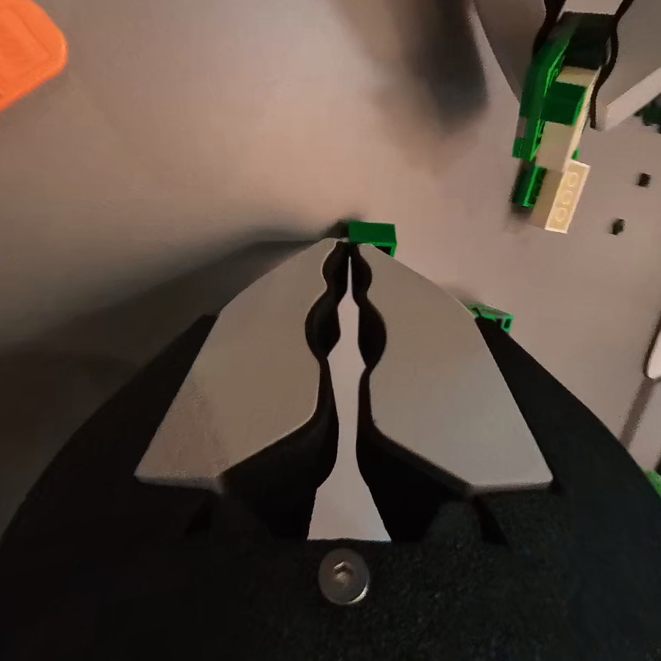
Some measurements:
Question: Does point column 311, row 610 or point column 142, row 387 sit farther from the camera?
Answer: point column 142, row 387

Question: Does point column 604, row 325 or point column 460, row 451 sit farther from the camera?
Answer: point column 604, row 325

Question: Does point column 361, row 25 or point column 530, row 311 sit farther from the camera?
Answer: point column 530, row 311

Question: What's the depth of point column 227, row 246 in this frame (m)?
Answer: 0.127 m

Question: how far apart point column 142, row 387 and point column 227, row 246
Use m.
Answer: 0.058 m

